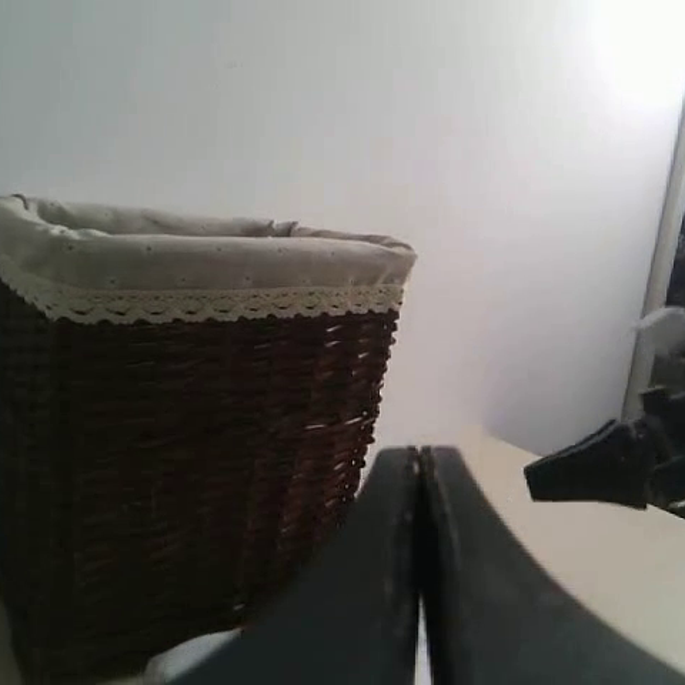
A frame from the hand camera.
1. Tell me the sideways offset of the basket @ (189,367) relative to the end effector.
left by 6.6 inches
2. the depth at the basket?
20.6 inches
